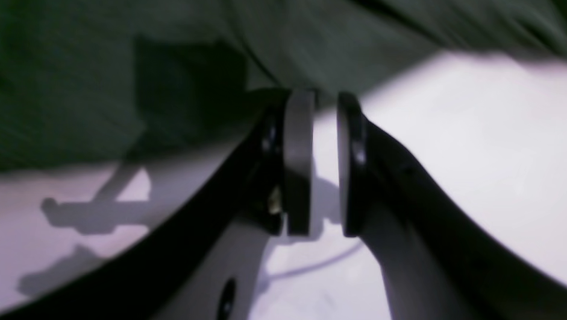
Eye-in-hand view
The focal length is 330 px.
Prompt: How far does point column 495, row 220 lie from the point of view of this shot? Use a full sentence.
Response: The depth of point column 495, row 220 is 0.189 m.

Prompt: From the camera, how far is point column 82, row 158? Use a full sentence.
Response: Point column 82, row 158 has a depth from the camera of 0.150 m.

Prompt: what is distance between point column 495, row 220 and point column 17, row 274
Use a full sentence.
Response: Point column 17, row 274 lies at a distance from point column 495, row 220 of about 0.259 m.

